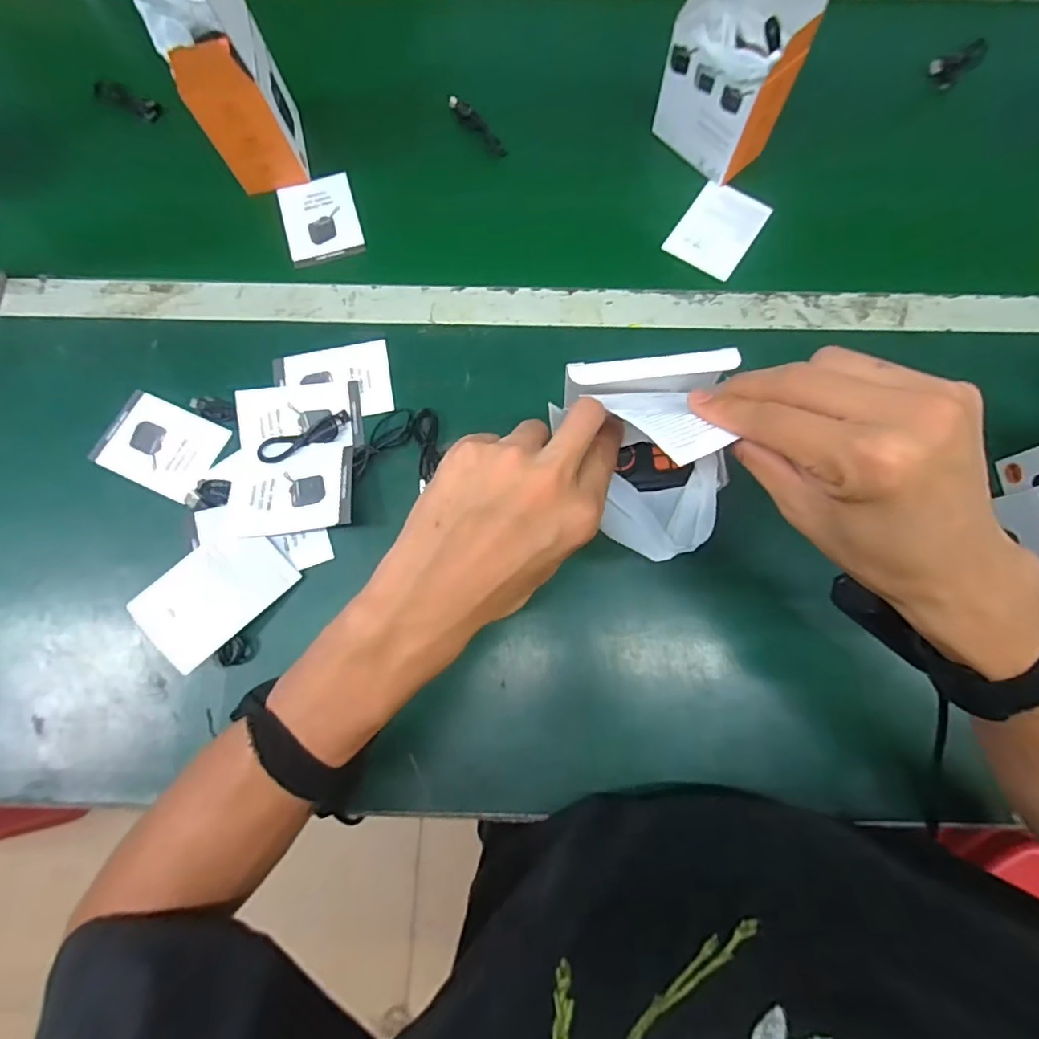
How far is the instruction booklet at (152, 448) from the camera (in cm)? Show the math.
Endpoints: (111, 425), (209, 471)
Actual span ≈ 9.2 cm
Span in the image = √((209 - 111)² + (471 - 425)²) = 108 px
Focal length ≈ 550 px
Distance from the camera = focal length × actual span / span in the image = 550 × 9.2 / 108 = 46.9 cm
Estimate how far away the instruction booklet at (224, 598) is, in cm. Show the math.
Endpoints: (152, 644), (272, 543)
Actual span ≈ 11.8 cm
Span in the image = √((272 - 152)² + (644 - 543)²) = 157 px
Distance from the camera = focal length × actual span / span in the image = 550 × 11.8 / 157 = 41.3 cm
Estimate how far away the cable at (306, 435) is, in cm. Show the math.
Endpoints: (256, 452), (351, 416)
Actual span ≈ 8.5 cm
Span in the image = √((351 - 256)² + (452 - 416)²) = 102 px
Distance from the camera = focal length × actual span / span in the image = 550 × 8.5 / 102 = 45.8 cm
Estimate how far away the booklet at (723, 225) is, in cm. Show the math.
Endpoints: (741, 192), (693, 267)
Actual span ≈ 8.9 cm
Span in the image = √((741 - 693)² + (267 - 192)²) = 89 px
Distance from the camera = focal length × actual span / span in the image = 550 × 8.9 / 89 = 55.0 cm
